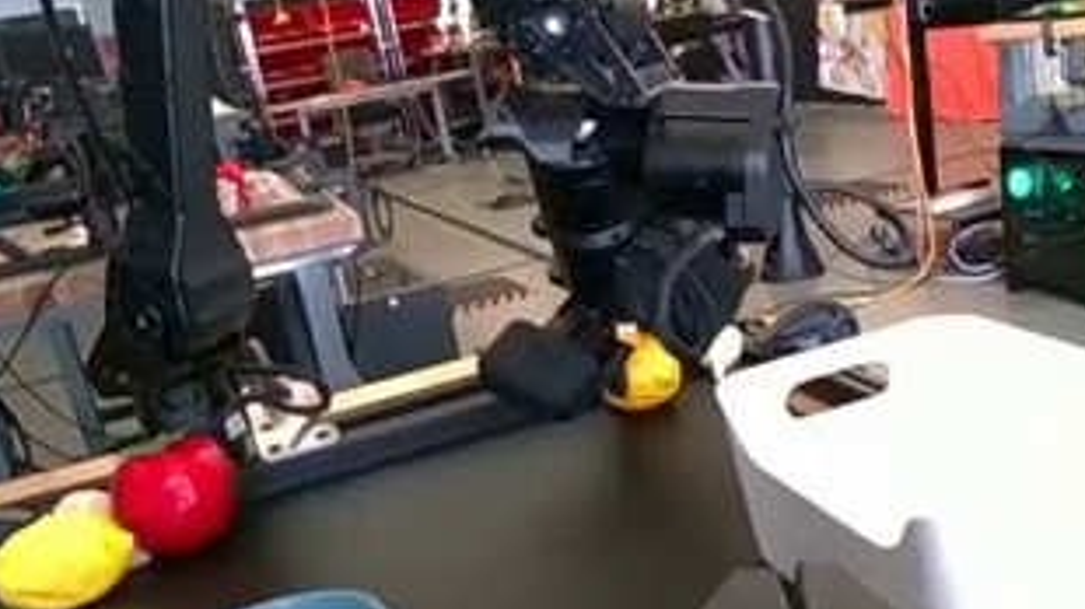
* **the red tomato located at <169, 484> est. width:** 0.064 m
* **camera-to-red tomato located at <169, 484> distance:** 0.622 m
